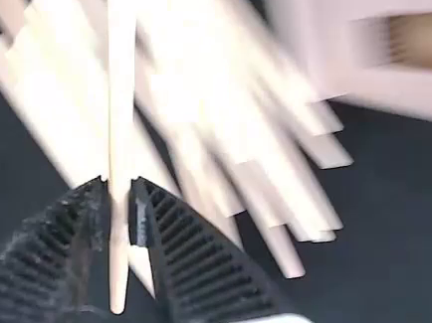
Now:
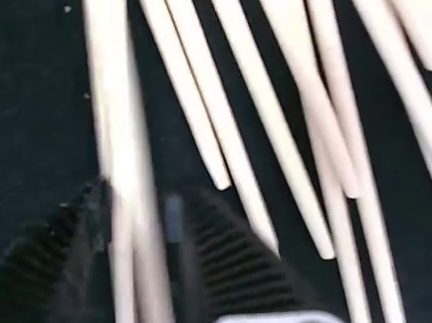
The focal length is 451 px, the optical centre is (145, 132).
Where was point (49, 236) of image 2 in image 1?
on the gripper
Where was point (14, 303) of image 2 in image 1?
on the gripper
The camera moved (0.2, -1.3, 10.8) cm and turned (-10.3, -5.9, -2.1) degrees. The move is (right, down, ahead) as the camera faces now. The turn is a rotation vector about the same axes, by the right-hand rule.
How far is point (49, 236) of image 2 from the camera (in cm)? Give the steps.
In image 1: it moves with the camera, so can't triangulate
Depth by eye ≈ 10.6 cm
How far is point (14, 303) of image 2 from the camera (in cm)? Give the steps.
In image 1: it moves with the camera, so can't triangulate
Depth by eye ≈ 8.7 cm
